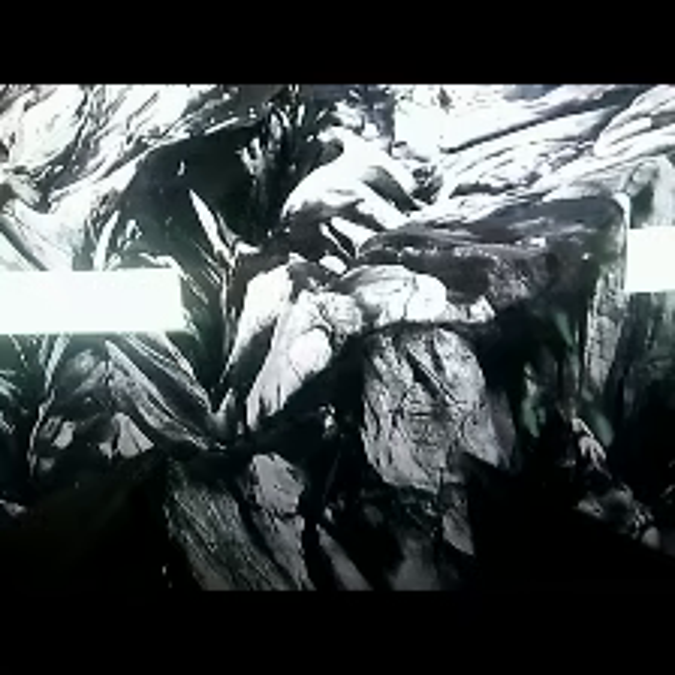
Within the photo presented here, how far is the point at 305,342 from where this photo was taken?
319 mm

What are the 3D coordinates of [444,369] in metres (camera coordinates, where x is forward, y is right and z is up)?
(0.318, 0.070, 0.002)

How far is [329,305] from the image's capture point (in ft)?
1.028

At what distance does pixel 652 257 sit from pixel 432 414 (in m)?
0.117

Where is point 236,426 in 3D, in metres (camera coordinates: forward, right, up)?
(0.333, -0.027, -0.025)

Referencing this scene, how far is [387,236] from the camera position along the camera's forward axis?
0.304 m

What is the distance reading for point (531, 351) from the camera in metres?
0.314

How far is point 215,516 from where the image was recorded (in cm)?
34.8

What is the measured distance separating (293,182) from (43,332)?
13.6 centimetres

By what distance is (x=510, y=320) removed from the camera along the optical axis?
31.1cm

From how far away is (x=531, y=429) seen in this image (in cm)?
32.5

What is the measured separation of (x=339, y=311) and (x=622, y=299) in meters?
0.125

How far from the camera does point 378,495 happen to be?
0.338 meters

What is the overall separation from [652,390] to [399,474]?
12.2 cm

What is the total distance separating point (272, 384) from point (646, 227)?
0.178 meters

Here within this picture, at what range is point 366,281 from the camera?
1.015ft

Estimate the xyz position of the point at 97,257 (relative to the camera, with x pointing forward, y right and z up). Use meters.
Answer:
(0.313, -0.089, 0.053)

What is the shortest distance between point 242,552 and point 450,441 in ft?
0.392
